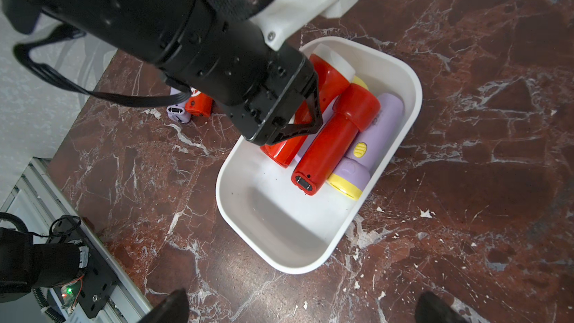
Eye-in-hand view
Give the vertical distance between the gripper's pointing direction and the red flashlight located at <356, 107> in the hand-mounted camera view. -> 3.3 centimetres up
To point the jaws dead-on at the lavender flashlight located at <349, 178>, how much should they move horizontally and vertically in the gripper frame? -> 5.4 centimetres to the right, then 3.5 centimetres down
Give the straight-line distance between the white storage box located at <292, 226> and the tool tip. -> roughly 21.5 centimetres
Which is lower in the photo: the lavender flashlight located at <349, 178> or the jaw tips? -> the jaw tips
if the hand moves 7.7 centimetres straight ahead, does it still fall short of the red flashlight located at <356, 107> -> yep
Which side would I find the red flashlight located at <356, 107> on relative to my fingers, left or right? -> right
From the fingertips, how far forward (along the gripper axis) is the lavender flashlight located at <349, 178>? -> roughly 16.4 centimetres
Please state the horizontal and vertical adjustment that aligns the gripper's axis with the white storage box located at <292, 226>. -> 1.2 centimetres to the left, then 11.4 centimetres down
